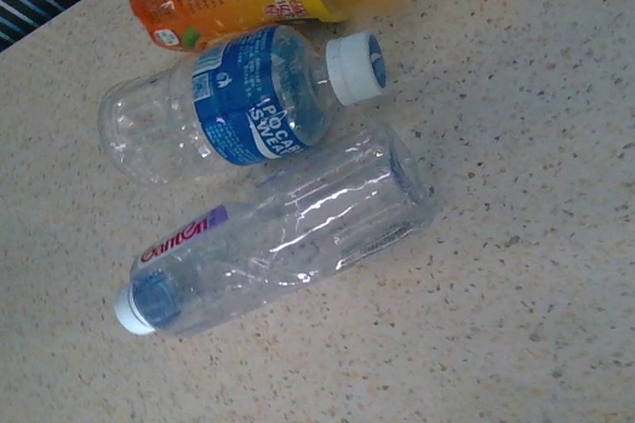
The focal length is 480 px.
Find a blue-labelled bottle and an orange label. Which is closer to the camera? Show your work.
Blue-labelled bottle: pixel (252, 101), depth ≈ 22.3 cm
Orange label: pixel (187, 12), depth ≈ 26.8 cm
Depths: 22.3 < 26.8
Answer: blue-labelled bottle
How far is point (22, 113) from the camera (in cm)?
42.1
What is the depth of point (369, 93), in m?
0.226
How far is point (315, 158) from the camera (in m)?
0.227
